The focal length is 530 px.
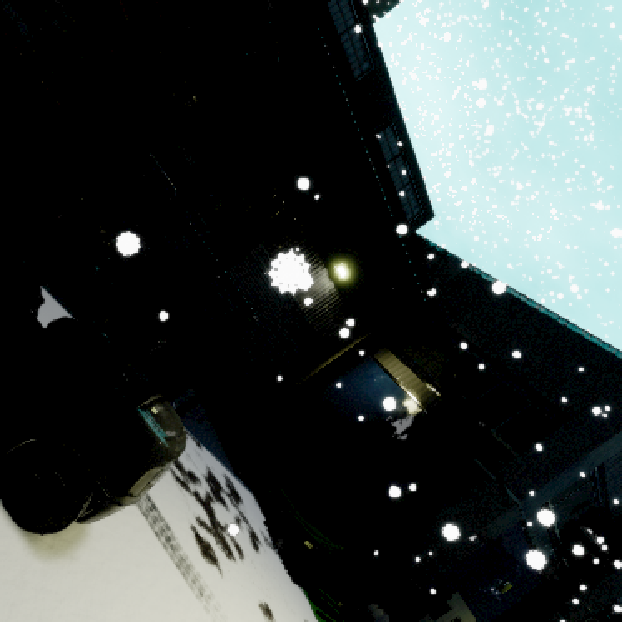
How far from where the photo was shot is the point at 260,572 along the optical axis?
8.16 m

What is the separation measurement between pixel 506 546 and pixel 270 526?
28.2 feet

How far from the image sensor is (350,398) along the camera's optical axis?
19.0 metres

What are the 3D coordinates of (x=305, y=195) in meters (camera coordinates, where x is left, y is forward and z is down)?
(0.29, 15.92, -3.29)

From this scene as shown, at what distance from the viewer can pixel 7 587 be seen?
291 centimetres

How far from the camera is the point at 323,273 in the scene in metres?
17.5

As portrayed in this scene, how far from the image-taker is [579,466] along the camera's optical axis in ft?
48.1

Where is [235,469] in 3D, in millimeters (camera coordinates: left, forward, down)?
(1733, 11493, 3573)

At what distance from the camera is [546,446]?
14987mm

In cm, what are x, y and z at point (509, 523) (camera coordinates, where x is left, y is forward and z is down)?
(-517, 1463, 572)

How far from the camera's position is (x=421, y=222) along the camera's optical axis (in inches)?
879

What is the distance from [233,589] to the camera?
21.4 feet

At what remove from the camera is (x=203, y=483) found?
28.1 ft

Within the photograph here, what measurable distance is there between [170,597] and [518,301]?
54.9 ft
